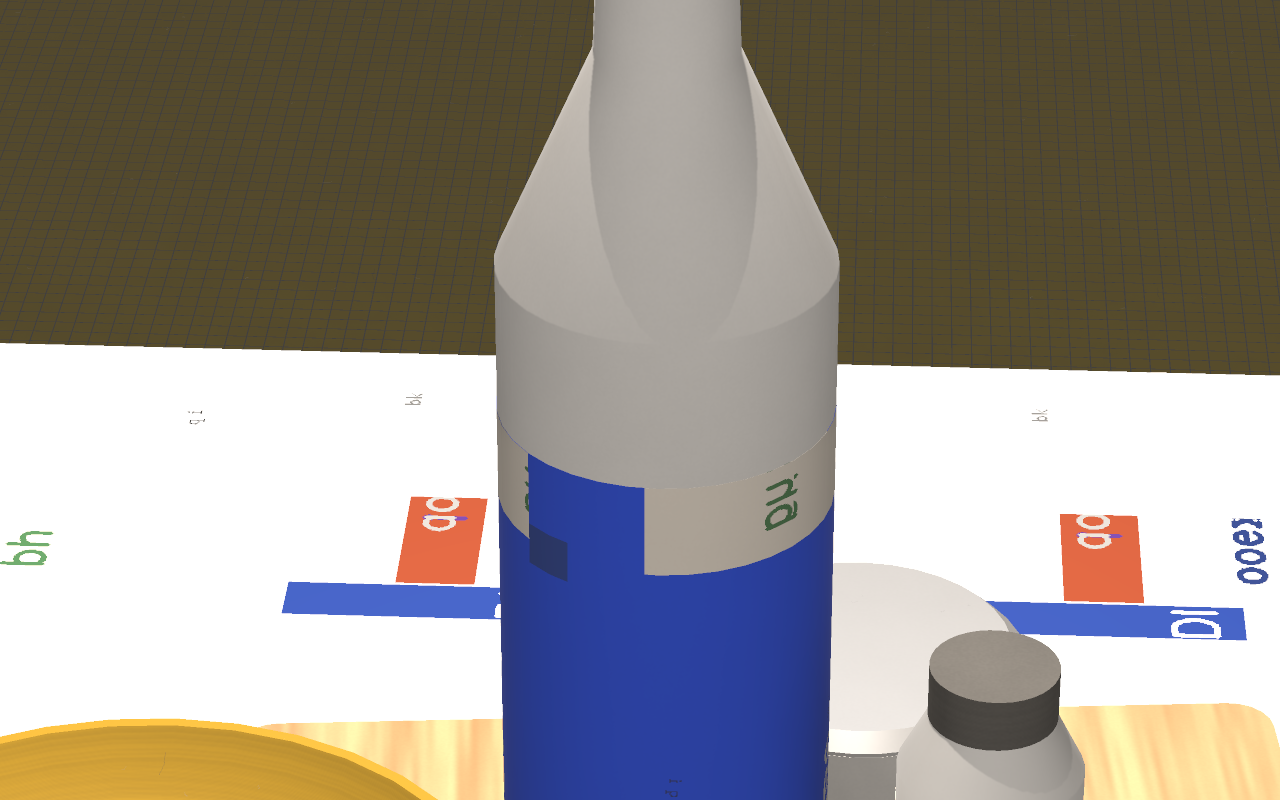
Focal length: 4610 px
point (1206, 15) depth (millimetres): 3471
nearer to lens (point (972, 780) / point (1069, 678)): point (972, 780)
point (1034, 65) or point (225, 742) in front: point (225, 742)
